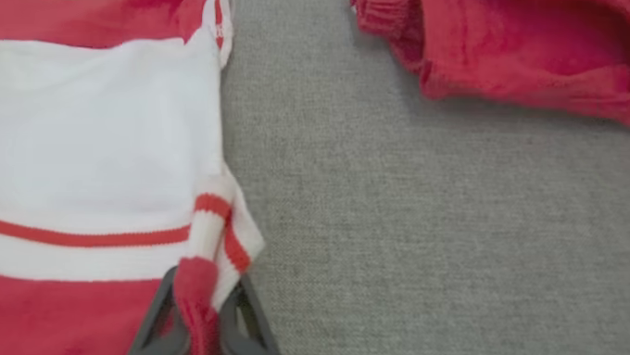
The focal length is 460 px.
I need the actual distance from the spot at (574, 4) to the spot at (542, 291), not the on-screen one. Use centimetres.
10.6cm

I need the actual distance from the spot at (484, 335) to the spot at (579, 213), not the on-screen one. Use centimetres.
6.1cm

I need the actual distance from the spot at (190, 88) to the spot at (611, 352), not the on-screen one. Use centimetres.
15.1cm

What's the difference between how far the spot at (574, 4) is and how far the spot at (611, 352) is from the camera? Use centimetres.
5.5cm

Is distance camera to the spot at (579, 213) smaller than 20cm? (yes/no)
yes

